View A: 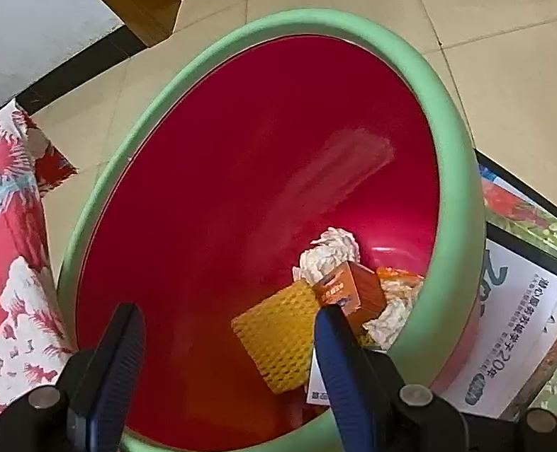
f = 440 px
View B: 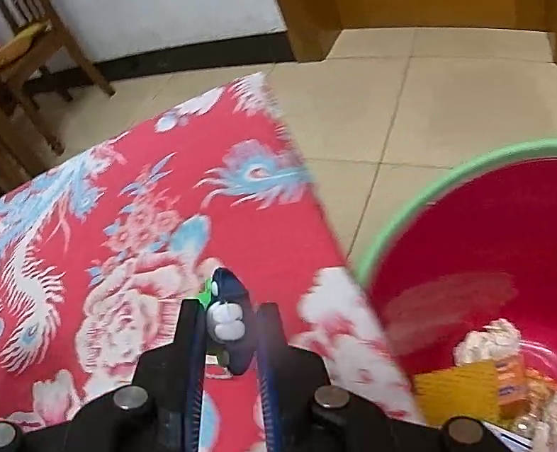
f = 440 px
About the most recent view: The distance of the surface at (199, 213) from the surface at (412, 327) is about 8.4 inches.
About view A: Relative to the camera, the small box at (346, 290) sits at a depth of 14.0 inches.
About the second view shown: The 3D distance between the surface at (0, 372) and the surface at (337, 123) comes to 42.7 inches.
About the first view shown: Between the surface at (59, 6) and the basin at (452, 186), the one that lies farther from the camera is the surface at (59, 6).
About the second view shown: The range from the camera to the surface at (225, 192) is 12.1 inches.
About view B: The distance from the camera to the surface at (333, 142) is 45.4 inches.
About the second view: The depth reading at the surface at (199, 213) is 11.8 inches.
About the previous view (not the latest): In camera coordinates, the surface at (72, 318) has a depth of 9.4 inches.
